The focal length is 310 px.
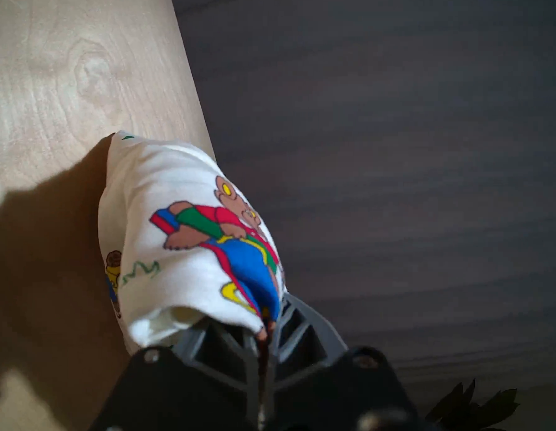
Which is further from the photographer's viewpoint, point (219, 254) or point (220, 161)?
point (220, 161)

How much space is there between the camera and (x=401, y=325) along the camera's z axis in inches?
45.54

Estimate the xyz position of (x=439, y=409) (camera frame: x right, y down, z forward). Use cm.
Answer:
(66.5, 79.8, 114.3)

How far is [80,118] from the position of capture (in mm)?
196

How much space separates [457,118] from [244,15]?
2.093ft

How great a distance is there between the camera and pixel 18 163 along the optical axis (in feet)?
0.485

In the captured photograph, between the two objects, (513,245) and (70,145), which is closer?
(70,145)

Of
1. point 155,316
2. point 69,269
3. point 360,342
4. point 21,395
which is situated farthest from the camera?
point 360,342

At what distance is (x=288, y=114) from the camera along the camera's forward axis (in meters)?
0.854

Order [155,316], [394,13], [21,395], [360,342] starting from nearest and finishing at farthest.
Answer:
[155,316], [21,395], [394,13], [360,342]

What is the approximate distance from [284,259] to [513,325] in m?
0.959

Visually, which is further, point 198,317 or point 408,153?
point 408,153

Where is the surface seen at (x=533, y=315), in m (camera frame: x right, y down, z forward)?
(1.016, 0.400, 1.071)

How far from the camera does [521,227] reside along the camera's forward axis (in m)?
0.912

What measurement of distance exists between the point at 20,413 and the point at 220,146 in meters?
0.862

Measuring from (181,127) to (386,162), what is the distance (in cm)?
68.4

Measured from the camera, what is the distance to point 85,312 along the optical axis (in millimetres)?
184

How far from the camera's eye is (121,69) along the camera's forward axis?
0.798 ft

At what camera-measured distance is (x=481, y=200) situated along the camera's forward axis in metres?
0.889

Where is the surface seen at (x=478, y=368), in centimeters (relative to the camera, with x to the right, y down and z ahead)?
(88.6, 67.7, 123.0)

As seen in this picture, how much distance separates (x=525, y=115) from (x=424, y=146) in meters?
0.308

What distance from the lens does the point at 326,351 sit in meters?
0.082

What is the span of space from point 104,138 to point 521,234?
1.176m
